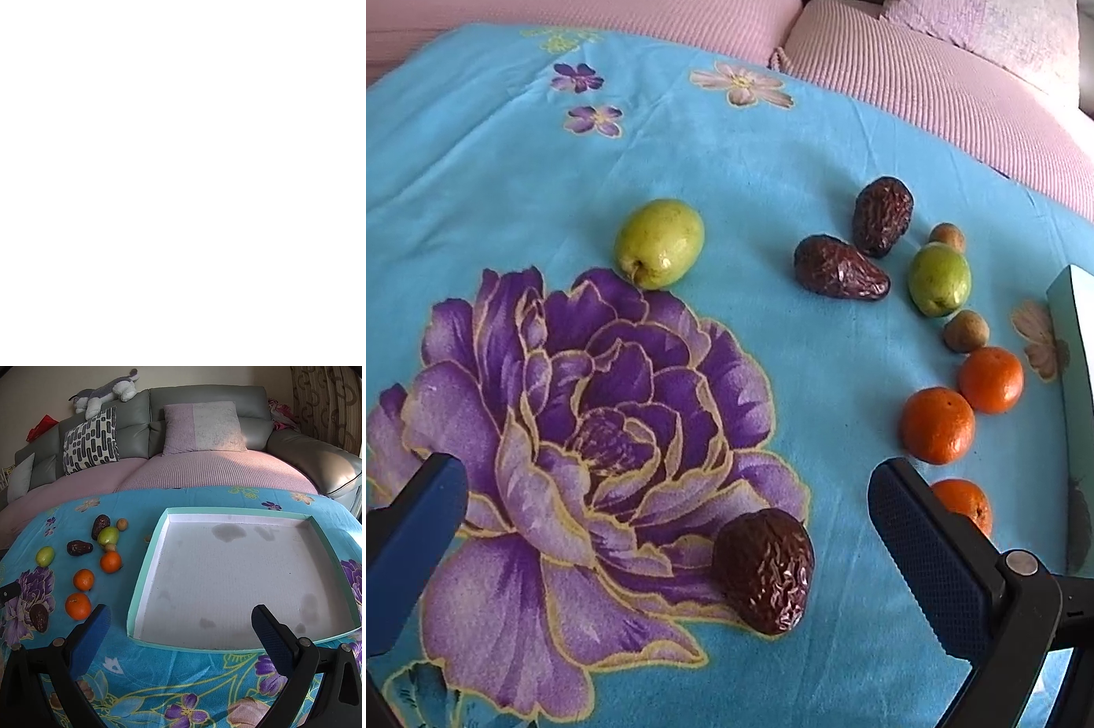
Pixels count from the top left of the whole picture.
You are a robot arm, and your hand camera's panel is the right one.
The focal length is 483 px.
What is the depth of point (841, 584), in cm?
15.7
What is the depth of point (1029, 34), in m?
0.532
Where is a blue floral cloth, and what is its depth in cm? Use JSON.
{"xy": [468, 171], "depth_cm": 26.2}
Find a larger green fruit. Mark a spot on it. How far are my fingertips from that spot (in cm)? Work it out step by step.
Where the fingertips would meet: at (664, 442), depth ≈ 13.1 cm
Larger green fruit: at (658, 252), depth ≈ 21.7 cm
Ahead = object depth - fingertip depth = 21.7 - 13.1 = 8.6 cm
Right of the fingertips ≈ -0.2 cm
Down from the fingertips ≈ -6.4 cm
Distance = √(ahead² + right² + down²) = √(8.6² + (-0.2)² + (-6.4)²) = 10.7 cm
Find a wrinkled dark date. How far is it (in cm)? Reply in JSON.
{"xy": [763, 570], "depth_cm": 13.7}
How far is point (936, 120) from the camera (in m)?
0.427
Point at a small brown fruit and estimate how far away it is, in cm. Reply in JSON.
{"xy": [966, 330], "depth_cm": 22.4}
